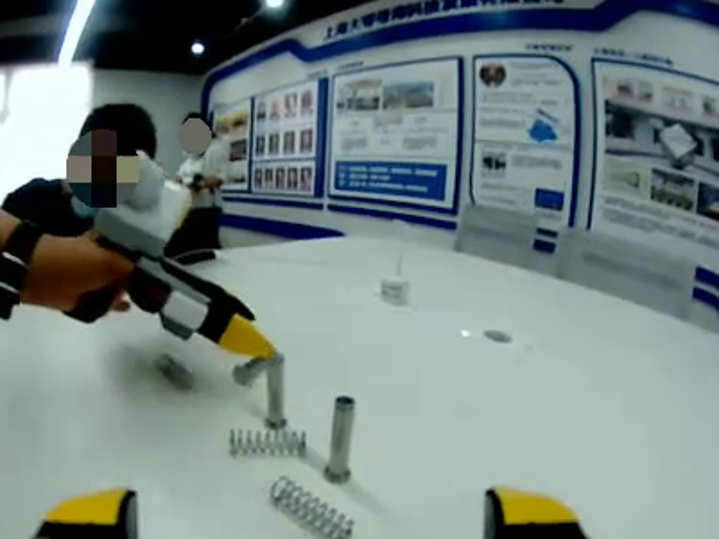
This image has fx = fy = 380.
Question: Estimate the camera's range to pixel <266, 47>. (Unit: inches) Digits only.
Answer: 133.0

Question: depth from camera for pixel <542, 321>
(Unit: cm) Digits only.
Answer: 55.1

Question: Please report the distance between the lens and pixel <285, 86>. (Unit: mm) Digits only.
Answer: 3235

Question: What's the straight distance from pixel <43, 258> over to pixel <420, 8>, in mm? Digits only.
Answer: 2835

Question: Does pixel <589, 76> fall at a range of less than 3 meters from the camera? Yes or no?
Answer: yes

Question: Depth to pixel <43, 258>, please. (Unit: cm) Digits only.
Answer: 20.6

